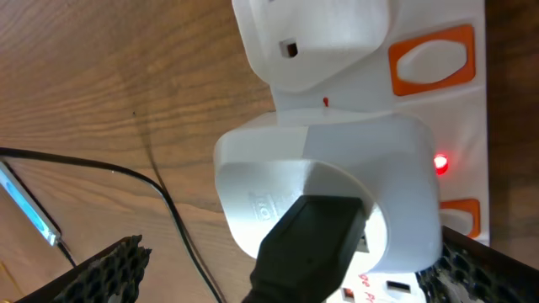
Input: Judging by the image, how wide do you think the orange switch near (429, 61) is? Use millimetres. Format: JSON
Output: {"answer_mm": 15}
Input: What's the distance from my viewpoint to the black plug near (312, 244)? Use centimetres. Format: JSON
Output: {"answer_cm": 5.2}
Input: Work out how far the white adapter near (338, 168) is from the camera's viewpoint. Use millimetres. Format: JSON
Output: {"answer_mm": 65}
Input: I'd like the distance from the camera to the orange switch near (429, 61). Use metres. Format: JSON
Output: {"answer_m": 0.077}
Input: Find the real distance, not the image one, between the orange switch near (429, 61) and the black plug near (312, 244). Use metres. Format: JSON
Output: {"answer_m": 0.062}
